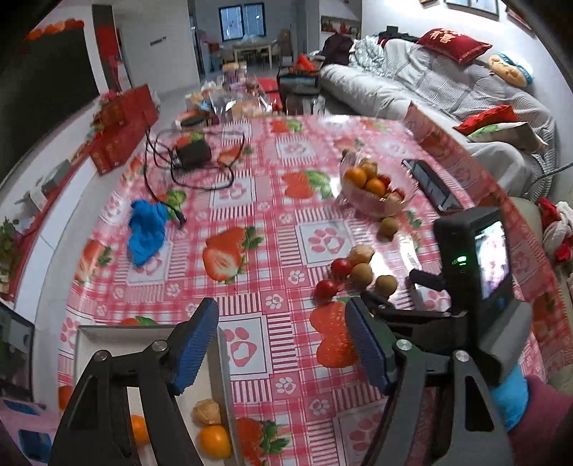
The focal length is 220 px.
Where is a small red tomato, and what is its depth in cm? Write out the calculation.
Pixel: (327, 288)
Opposite edges: (315, 288), (338, 288)
Apparent size = 338 - 315 = 23 px
True size: about 2.6 cm
Distance = focal length * true size / apparent size = 220 * 2.6 / 23 = 24.9 cm
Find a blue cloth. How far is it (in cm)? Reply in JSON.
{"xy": [148, 220], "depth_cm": 29.5}
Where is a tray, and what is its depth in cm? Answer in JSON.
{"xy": [126, 338], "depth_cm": 19.8}
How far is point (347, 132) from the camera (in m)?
0.481
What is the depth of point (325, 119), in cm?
52.7
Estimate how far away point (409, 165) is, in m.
0.383
